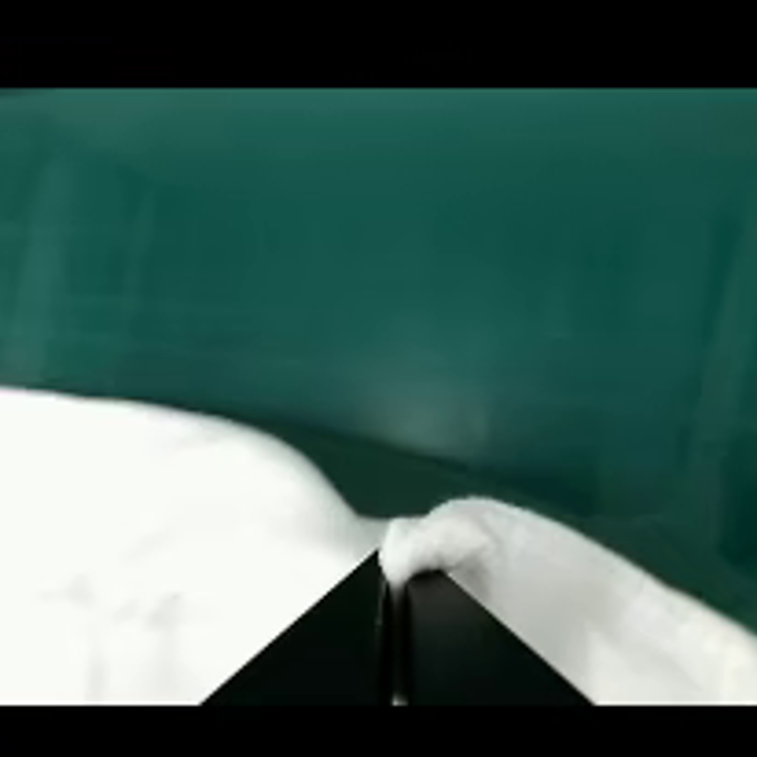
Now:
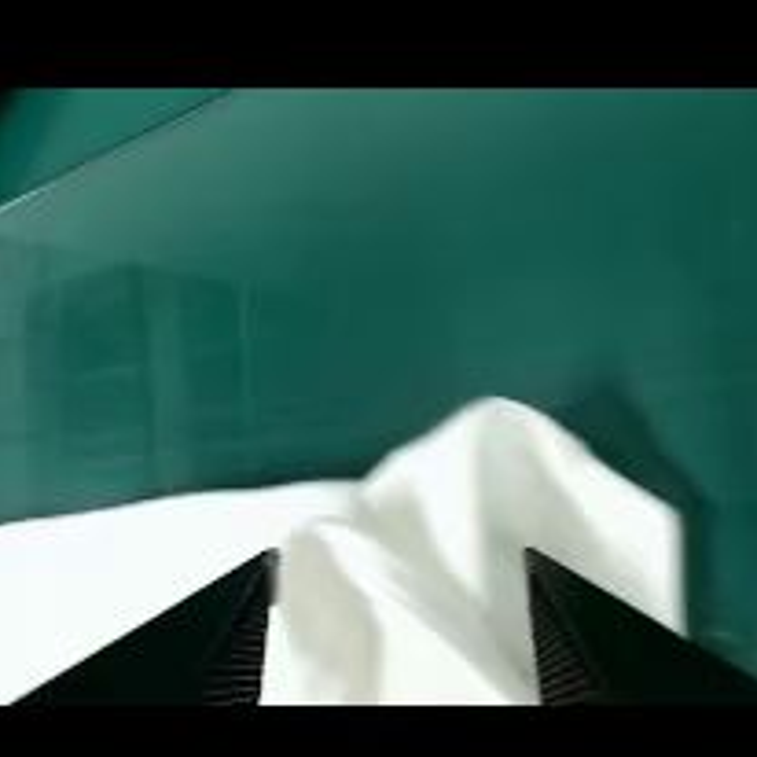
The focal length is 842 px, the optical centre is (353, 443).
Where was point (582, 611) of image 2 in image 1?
on the gripper
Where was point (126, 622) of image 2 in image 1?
[251, 515]
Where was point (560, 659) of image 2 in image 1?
on the gripper
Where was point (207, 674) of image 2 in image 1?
on the gripper
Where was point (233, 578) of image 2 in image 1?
on the gripper
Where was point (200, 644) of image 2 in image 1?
on the gripper
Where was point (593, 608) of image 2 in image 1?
on the gripper
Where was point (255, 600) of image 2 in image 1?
on the gripper
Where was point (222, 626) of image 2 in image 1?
on the gripper
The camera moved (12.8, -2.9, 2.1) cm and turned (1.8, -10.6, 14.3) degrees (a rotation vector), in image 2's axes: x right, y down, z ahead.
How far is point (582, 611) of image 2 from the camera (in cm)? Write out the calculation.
In image 1: it moves with the camera, so can't triangulate
Estimated depth ≈ 13.3 cm
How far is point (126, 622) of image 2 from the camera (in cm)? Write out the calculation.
In image 1: (251, 515)
Lens distortion: small
With the camera's turn undone = (251, 515) rotated by (-1.8, 10.6, -14.3) degrees = (430, 545)
Parallax in x = 430 - 126 = 304 px
Pixels from centre = 430 - 353 = 77 px
Depth = (focal length · move right - pixels from centre · move ahead) / parallax = (842 · 12.8 - 77 · 2.1) / 304 = (10777.6 - 161.7) / 304 = 10615.9 / 304 = 34.9 cm
